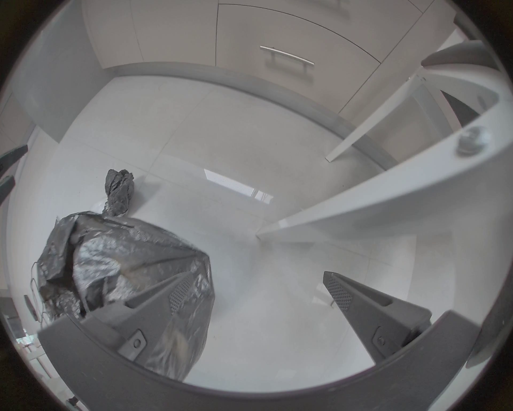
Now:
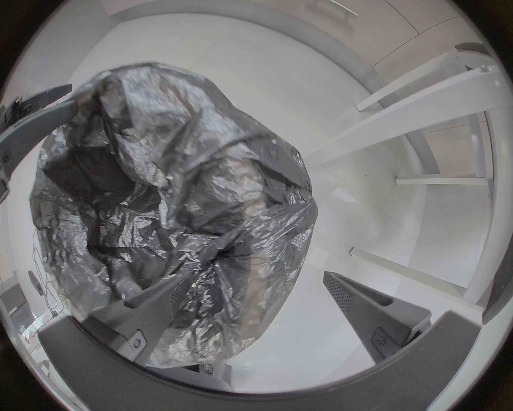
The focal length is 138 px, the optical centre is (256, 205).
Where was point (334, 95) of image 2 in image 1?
[301, 152]
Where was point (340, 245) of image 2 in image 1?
[319, 301]
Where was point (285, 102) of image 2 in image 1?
[250, 170]
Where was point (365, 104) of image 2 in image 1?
[335, 153]
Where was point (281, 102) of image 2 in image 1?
[246, 171]
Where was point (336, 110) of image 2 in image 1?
[304, 167]
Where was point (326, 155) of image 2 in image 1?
[275, 236]
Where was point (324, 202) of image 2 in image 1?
[295, 263]
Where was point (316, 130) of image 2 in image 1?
[282, 194]
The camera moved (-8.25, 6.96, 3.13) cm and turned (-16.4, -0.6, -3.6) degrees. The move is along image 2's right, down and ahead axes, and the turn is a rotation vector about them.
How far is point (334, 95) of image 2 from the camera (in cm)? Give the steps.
In image 1: (301, 152)
Lens distortion: too large to triangulate
Depth by eye ≈ 34.2 cm
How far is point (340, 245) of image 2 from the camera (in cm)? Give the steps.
In image 1: (319, 301)
Lens distortion: too large to triangulate
Depth by eye ≈ 38.0 cm
